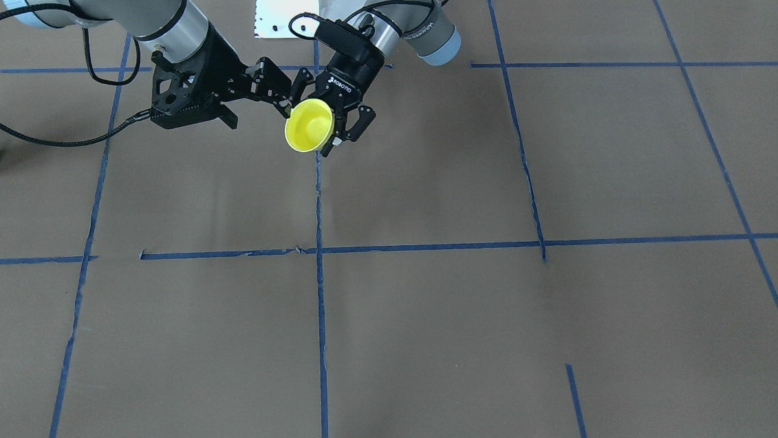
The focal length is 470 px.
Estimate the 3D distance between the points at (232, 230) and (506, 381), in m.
0.524
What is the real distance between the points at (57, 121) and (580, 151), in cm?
102.6
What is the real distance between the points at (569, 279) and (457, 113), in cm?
38.0
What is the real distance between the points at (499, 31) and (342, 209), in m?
0.556
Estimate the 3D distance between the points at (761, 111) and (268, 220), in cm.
105.7
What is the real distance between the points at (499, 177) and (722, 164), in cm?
46.0
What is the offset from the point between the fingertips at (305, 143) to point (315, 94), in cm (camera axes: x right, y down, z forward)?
1.7, -7.6, -1.6
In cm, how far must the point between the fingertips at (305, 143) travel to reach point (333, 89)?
9.7
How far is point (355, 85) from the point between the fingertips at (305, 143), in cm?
12.0
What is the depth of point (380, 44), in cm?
71.8
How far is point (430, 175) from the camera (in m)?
0.907
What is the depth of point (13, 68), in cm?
96.4
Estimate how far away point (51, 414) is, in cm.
71.4
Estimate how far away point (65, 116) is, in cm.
92.7
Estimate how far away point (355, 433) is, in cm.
72.2
